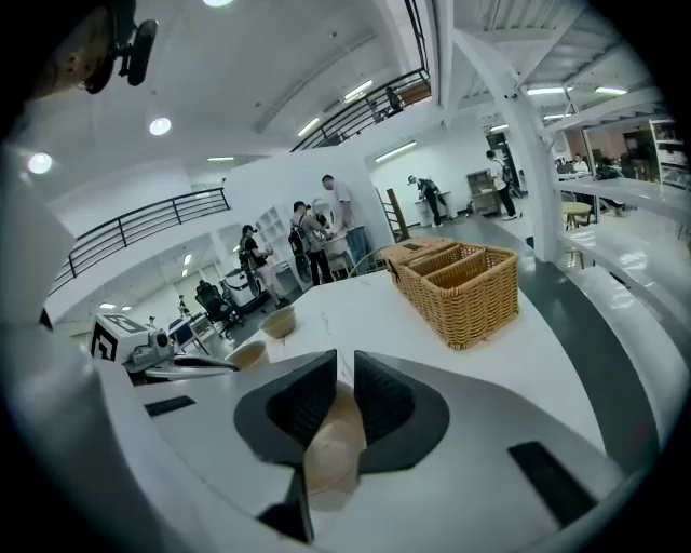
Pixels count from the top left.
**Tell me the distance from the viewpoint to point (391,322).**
Along the camera's viewing axis, point (391,322) is 11.7 in out.

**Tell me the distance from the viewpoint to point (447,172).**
Along the camera's viewing axis, point (447,172) is 140.4 in out.

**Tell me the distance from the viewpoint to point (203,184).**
Along the camera's viewing axis, point (203,184) is 183.7 in out.

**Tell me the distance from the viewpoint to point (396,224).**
Along the camera's viewing axis, point (396,224) is 160.4 in out.

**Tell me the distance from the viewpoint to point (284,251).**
Along the camera's viewing axis, point (284,251) is 136.9 in out.

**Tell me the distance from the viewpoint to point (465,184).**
Along the camera's viewing axis, point (465,184) is 136.1 in out.

